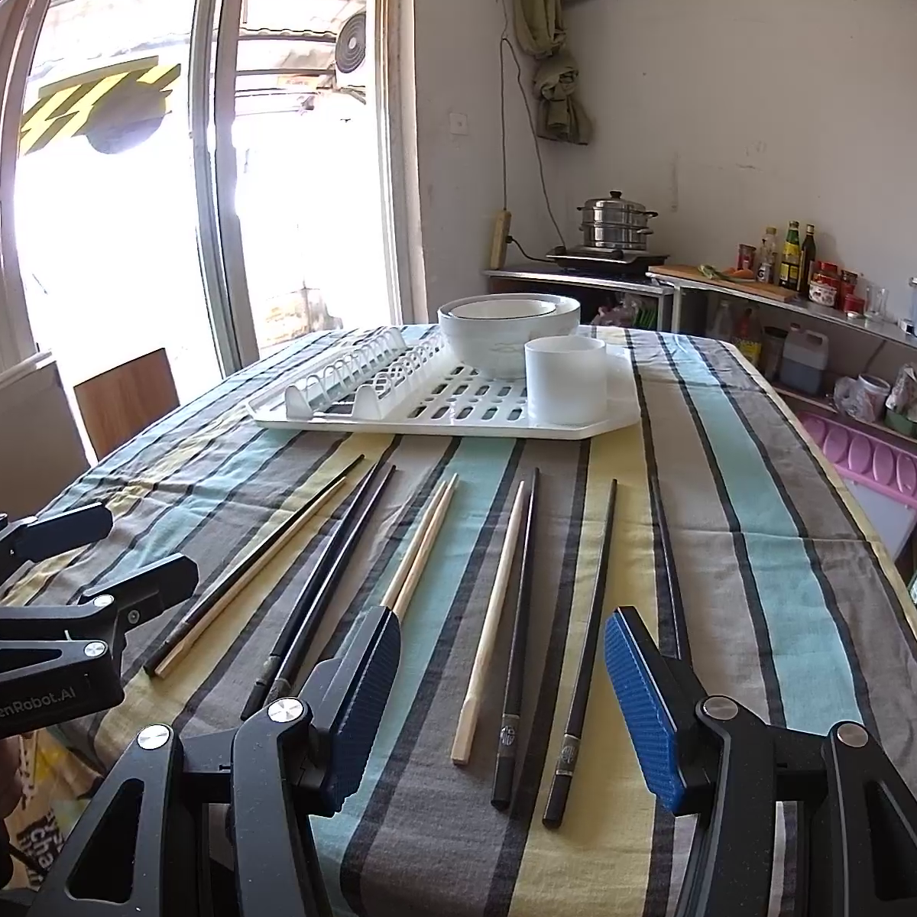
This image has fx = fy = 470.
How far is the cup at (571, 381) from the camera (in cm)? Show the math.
Physical span ≈ 6.5 cm
Opposite edges: (526, 381), (607, 381)
Span in the image = 607 − 526 = 81 px
Depth = focal length × physical span / span in the image = 470 × 6.5 / 81 = 37.7 cm
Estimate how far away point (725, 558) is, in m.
0.254
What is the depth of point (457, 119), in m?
1.245
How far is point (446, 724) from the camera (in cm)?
17.6
